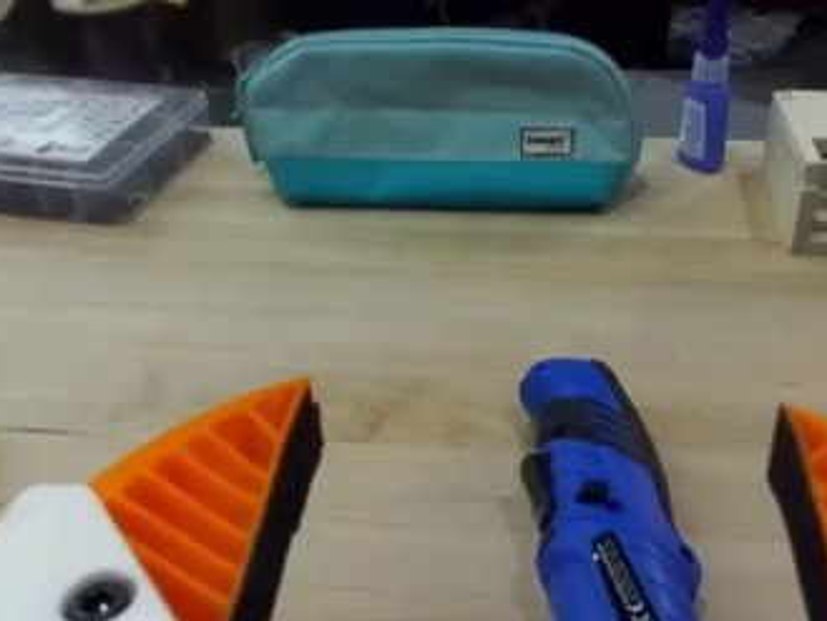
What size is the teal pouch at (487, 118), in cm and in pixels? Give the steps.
Physical size ≈ 24.0 cm
Edges: (240, 118), (632, 118)
Apparent size = 632 - 240 = 392 px
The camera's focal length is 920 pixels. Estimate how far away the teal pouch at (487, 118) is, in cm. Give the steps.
Depth = focal length * physical size / apparent size = 920 * 24.0 / 392 = 56.3 cm
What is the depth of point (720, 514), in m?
0.377
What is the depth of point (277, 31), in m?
3.357
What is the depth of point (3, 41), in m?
2.818
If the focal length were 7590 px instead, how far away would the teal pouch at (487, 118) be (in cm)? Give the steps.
Depth = focal length * physical size / apparent size = 7590 * 24.0 / 392 = 464.7 cm
